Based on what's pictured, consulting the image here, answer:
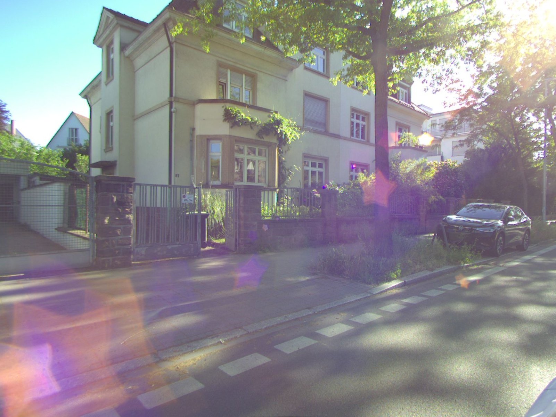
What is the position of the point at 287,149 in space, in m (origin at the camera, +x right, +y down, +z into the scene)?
(0.48, -2.82, 17.09)

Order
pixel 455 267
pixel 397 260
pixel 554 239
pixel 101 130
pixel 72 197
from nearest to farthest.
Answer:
1. pixel 397 260
2. pixel 455 267
3. pixel 72 197
4. pixel 554 239
5. pixel 101 130

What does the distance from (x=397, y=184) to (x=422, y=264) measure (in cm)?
701

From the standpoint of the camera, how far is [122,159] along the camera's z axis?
16.1 meters

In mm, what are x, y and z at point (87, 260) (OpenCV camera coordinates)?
(-3778, 988, 7007)

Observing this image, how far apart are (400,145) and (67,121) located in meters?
52.0

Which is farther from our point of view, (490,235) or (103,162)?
(103,162)

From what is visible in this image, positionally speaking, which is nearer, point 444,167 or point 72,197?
point 72,197

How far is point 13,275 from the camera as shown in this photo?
636 cm

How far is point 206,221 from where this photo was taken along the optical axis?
39.5 ft

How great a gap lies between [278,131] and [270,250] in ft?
21.7

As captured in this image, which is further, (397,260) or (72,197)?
(72,197)

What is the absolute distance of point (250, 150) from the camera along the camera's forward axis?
1735 centimetres

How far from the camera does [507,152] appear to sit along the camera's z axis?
27.1 m

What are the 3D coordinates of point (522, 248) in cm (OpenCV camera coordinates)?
(883, 139, 1216)

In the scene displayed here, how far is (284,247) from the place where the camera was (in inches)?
388

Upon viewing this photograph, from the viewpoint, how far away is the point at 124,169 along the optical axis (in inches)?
638

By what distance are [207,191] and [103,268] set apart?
6332 millimetres

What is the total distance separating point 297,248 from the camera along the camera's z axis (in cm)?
1010

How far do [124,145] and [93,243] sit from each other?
33.9 ft

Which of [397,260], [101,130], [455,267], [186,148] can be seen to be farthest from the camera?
[101,130]

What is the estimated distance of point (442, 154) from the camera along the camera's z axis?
3928cm

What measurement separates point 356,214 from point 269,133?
5013 millimetres
